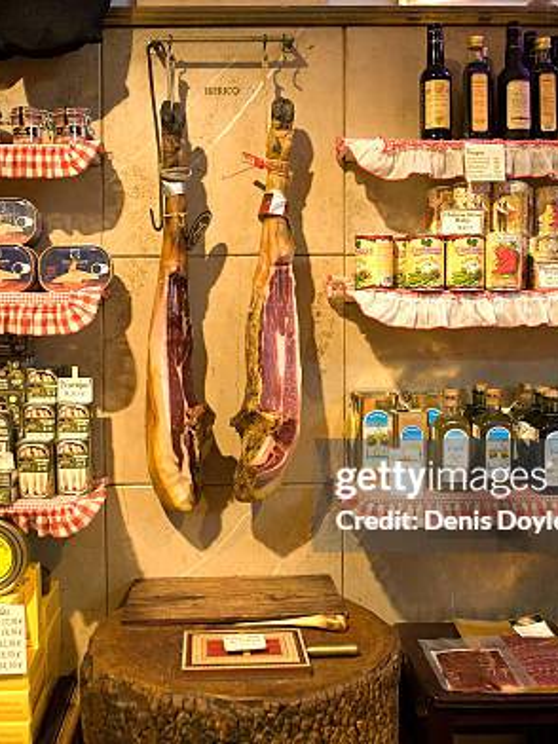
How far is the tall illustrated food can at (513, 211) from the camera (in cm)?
252.3
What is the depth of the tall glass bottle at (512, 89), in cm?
254.5
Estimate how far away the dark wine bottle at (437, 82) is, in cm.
257.8
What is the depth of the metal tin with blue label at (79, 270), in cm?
252.0
